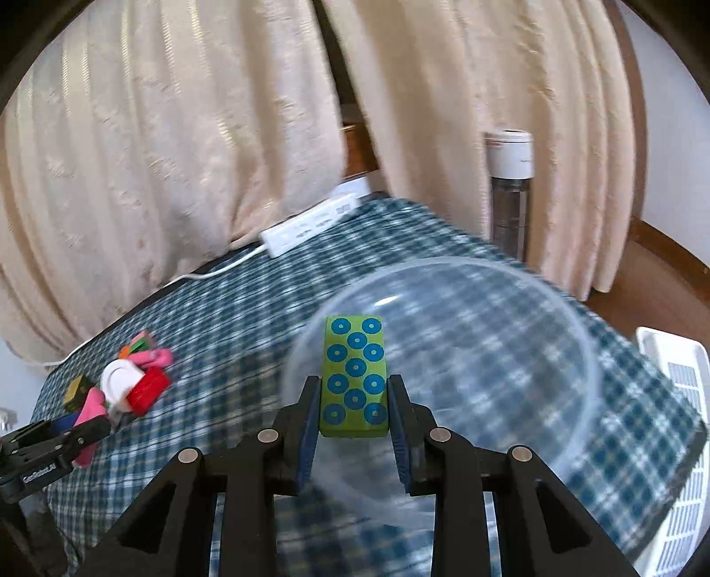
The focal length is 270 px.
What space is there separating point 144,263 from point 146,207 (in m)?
0.13

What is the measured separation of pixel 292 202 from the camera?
1.311ft

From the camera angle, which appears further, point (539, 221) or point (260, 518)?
point (539, 221)

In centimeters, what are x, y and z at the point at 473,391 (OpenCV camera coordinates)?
(8.4, 5.7, 18.0)

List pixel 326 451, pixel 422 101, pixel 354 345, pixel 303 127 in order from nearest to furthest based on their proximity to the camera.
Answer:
pixel 354 345, pixel 326 451, pixel 303 127, pixel 422 101

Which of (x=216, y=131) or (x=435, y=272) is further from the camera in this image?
(x=216, y=131)

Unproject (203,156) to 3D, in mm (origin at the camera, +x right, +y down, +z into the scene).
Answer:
(-259, -265, 354)

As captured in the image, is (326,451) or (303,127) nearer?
(326,451)

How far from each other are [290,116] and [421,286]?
304 mm

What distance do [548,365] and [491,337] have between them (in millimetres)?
56

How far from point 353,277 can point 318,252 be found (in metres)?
0.11

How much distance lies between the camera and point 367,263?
13.65 inches

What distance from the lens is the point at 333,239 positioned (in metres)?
0.42

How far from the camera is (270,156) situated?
435 millimetres

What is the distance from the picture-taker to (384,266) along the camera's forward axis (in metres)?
0.33

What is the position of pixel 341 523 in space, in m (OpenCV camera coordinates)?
(-0.010, 0.130, 0.132)

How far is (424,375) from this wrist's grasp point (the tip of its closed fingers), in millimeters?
89

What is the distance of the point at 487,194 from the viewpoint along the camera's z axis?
459mm

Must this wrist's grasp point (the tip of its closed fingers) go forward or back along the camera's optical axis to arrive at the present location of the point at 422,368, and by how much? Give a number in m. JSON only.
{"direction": "forward", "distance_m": 0.079}

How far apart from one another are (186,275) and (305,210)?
29.5 cm

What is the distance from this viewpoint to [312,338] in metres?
0.22

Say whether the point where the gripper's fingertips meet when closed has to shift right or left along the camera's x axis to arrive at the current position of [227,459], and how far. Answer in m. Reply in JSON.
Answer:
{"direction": "left", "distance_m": 0.039}

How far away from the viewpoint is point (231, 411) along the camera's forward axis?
221mm

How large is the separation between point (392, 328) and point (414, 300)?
40 mm

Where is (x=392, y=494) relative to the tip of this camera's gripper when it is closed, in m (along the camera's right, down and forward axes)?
(0.021, 0.076, 0.011)

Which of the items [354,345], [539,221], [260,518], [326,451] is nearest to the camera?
[260,518]

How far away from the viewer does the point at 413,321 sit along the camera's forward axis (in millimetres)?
250
